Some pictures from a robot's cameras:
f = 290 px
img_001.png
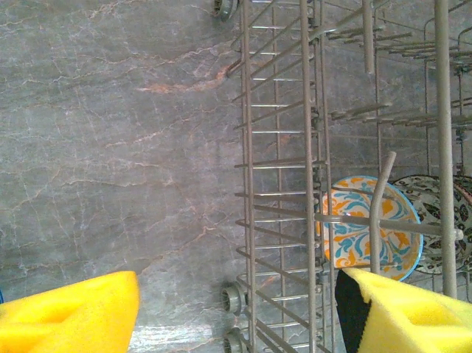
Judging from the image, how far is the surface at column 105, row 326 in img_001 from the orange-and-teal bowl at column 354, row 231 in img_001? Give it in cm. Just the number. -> 35.3
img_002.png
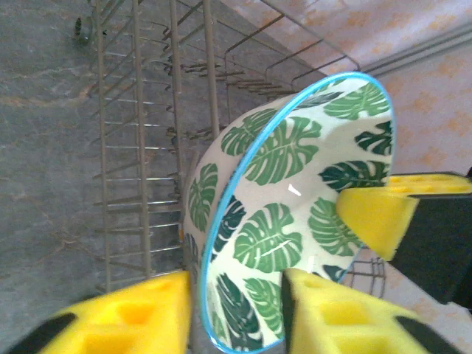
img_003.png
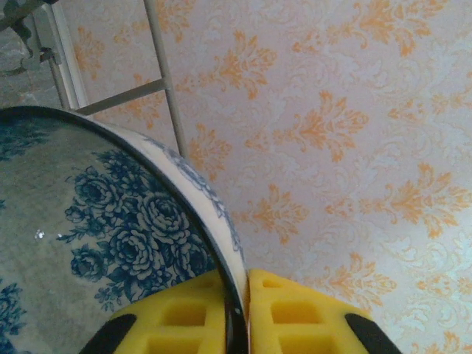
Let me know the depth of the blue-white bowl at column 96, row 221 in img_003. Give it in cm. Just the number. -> 13.1
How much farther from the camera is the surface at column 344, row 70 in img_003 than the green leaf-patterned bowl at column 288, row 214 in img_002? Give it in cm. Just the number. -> 5.4
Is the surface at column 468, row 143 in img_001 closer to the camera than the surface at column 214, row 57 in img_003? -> Nope.
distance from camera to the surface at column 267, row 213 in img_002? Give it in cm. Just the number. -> 16.8
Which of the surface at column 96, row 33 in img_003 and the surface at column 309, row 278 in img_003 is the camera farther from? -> surface at column 96, row 33 in img_003
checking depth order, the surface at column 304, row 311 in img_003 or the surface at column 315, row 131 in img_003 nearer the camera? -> surface at column 304, row 311 in img_003
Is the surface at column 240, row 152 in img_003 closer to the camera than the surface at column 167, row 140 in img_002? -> Yep.
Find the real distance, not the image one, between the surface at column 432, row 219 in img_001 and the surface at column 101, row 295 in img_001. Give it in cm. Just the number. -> 38.8
